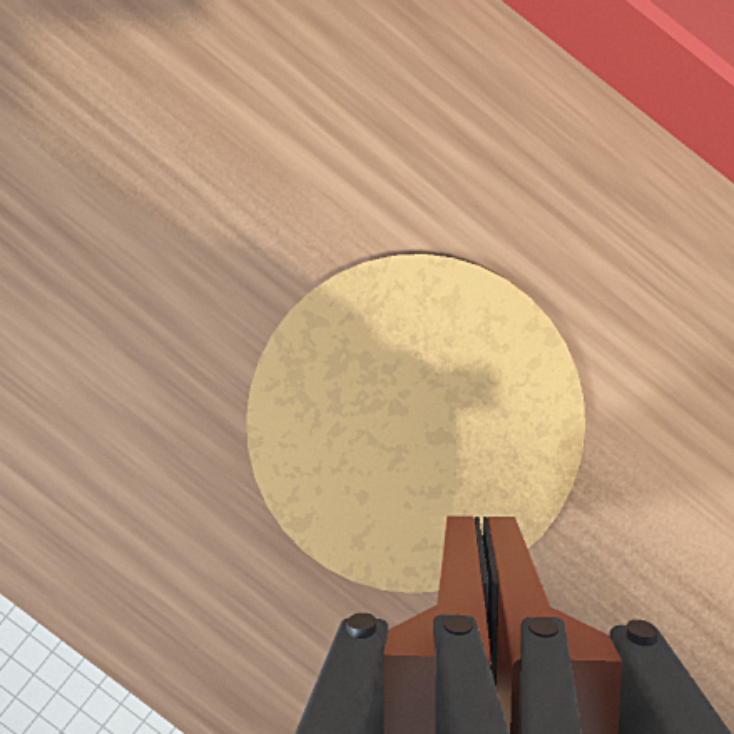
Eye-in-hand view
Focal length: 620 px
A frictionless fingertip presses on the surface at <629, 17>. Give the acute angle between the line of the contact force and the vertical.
about 90 degrees

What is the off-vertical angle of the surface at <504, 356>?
about 90 degrees

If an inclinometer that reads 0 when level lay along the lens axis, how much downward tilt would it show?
about 86 degrees

